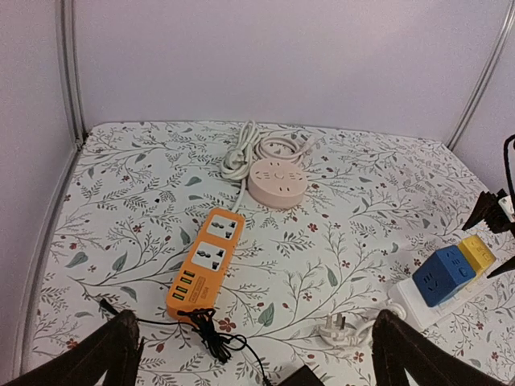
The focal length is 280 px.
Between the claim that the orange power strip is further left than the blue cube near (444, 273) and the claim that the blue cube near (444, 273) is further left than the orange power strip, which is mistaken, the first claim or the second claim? the second claim
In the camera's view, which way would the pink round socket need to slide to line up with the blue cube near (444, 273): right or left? right
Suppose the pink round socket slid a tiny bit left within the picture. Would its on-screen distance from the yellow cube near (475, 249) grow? yes
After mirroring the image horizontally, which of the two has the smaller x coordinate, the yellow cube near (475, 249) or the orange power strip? the yellow cube
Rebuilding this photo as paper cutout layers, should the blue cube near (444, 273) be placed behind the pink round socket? no
